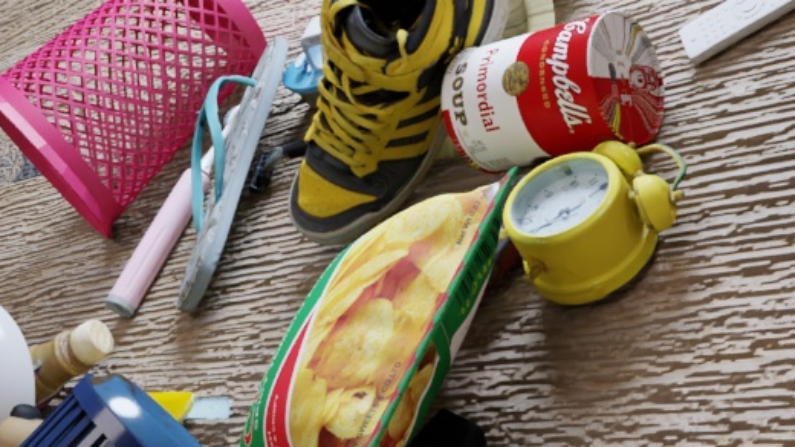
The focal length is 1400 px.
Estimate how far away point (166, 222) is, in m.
1.198
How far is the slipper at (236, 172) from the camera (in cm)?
116.0
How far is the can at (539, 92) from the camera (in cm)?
91.1
